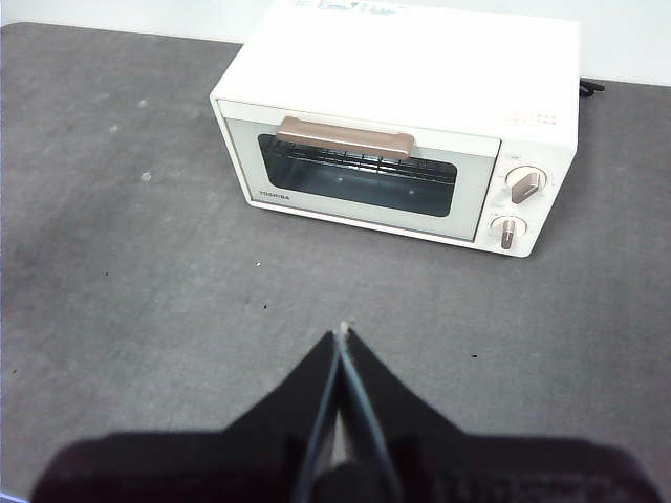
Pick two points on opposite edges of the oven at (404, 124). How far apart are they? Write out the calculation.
Real span ≈ 35.2 cm
Endpoints: (213, 105), (576, 142)
Apparent span = sqrt((576 - 213)^2 + (142 - 105)^2) = 365 px
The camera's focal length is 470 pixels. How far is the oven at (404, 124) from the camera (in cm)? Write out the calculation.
Distance from the camera = focal length * real span / apparent span = 470 * 35.2 / 365 = 45.3 cm
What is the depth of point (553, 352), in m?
0.522
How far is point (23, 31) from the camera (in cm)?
93.4
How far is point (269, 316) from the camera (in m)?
0.560
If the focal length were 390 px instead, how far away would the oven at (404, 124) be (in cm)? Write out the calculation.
Distance from the camera = focal length * real span / apparent span = 390 * 35.2 / 365 = 37.6 cm
